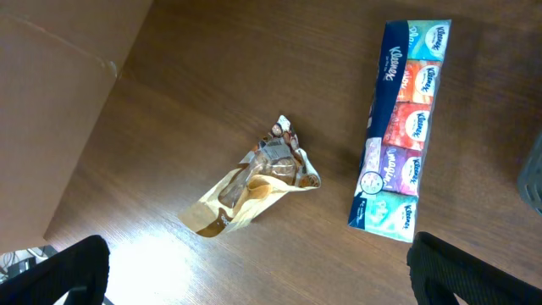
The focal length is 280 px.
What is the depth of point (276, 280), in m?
0.41
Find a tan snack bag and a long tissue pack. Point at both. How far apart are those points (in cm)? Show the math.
Tan snack bag: pixel (275, 172), depth ≈ 37.4 cm
Long tissue pack: pixel (415, 41), depth ≈ 33.0 cm
Gap in the image plane ≈ 23.2 cm
Depth gap = 37.4 − 33.0 = 4.4 cm
Distance = √(gap in the image plane² + depth gap²) = √(23.2² + 4.4²) = 23.6 cm
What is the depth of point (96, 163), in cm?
54.8
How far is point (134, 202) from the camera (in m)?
0.51
